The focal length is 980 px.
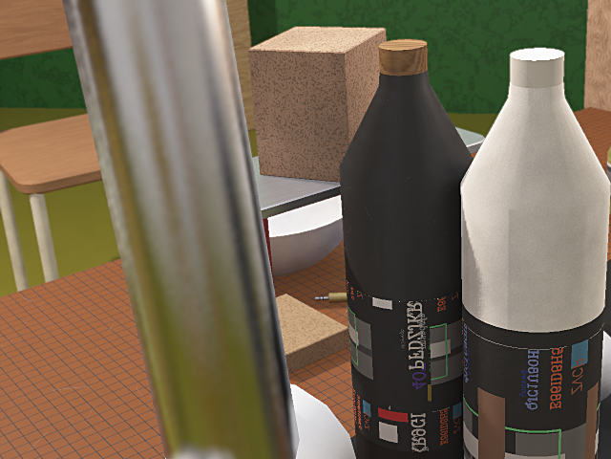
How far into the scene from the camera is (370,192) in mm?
611

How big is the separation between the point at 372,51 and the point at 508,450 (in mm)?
286

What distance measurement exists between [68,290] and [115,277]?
0.052 m

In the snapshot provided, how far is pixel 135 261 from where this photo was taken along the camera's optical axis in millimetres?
473

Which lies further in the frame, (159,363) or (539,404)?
(539,404)

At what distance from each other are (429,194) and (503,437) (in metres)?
0.160

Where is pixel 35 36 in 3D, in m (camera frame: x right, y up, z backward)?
(-0.606, 0.433, -2.214)

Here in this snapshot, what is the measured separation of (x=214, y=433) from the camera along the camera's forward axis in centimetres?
49.8

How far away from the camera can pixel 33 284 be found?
2.572 meters

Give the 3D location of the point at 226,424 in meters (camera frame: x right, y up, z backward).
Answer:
(-0.040, -0.098, -0.496)

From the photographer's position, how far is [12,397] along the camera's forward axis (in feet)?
2.811

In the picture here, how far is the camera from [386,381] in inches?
25.97

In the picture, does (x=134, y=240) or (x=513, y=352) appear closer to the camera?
(x=134, y=240)

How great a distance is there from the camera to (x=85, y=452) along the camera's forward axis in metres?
0.772

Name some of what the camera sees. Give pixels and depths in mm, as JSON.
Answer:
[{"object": "box", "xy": [311, 98], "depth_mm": 673}]

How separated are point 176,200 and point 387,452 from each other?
307 mm

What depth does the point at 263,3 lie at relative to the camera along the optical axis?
3.786 m

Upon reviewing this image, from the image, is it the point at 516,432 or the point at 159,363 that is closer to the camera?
the point at 159,363
